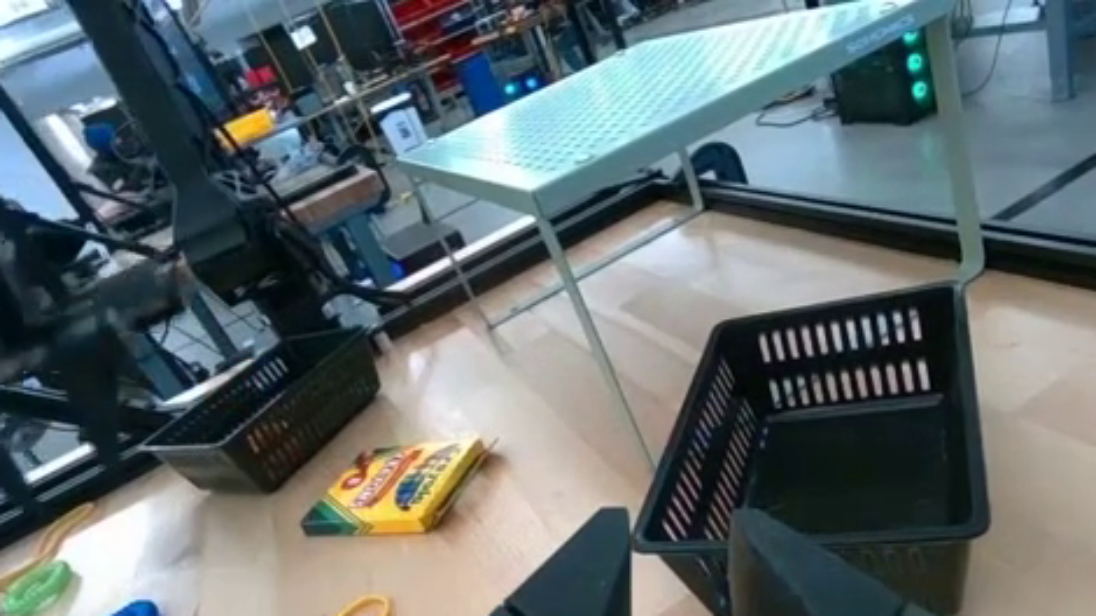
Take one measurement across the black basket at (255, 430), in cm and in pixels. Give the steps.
Actual size ~ 16.0 cm
Edges: (192, 479), (369, 346)
Size in the image = sqrt((369 - 192)**2 + (479 - 346)**2) = 221 px
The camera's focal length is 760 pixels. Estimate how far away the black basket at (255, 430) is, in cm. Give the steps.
Depth = focal length * actual size / size in the image = 760 * 16.0 / 221 = 55.0 cm
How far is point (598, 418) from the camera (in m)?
0.450
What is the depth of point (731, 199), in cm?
66.0
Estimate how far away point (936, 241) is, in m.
0.460
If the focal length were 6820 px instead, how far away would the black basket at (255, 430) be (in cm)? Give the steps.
Depth = focal length * actual size / size in the image = 6820 * 16.0 / 221 = 493.8 cm
